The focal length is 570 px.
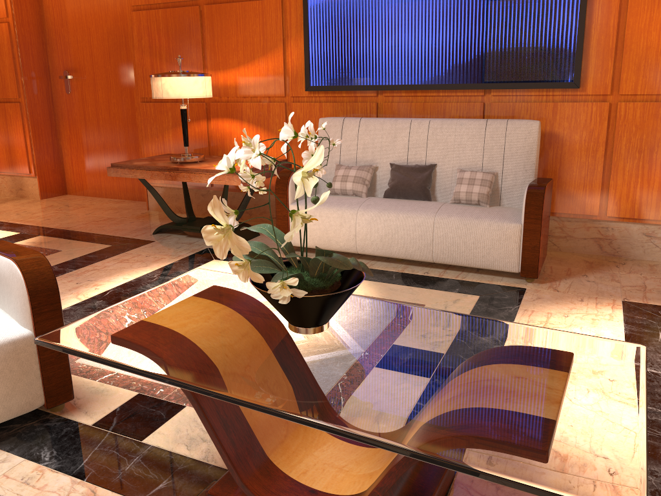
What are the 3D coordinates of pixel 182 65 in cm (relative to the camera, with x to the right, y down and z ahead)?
(-130, -140, 503)

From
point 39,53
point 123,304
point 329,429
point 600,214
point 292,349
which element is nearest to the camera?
point 329,429

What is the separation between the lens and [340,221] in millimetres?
3876

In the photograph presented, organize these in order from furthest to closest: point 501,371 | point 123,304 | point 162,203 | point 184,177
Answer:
point 162,203 → point 184,177 → point 123,304 → point 501,371

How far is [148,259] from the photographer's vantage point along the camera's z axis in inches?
159

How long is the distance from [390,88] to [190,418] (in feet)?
9.49

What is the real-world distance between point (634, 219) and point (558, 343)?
2665mm

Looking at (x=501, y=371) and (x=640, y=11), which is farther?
(x=640, y=11)

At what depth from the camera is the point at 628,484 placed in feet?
3.33

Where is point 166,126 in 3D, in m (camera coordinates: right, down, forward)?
(-1.51, -0.91, 5.26)

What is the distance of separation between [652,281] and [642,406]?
251 centimetres

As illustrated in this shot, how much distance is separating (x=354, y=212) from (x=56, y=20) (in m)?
4.28

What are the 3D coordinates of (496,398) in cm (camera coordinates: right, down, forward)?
(38, 39, 130)

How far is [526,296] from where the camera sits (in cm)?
324

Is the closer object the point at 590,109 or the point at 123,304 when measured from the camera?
the point at 123,304

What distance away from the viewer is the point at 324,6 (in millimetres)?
4301

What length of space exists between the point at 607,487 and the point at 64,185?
6.62 m

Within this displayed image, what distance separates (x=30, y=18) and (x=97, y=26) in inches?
31.4

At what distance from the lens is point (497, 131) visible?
12.3 feet

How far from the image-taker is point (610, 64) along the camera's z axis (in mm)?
3639

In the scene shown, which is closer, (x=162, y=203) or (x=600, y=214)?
(x=600, y=214)

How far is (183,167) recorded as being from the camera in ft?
13.8

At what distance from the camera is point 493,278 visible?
140 inches
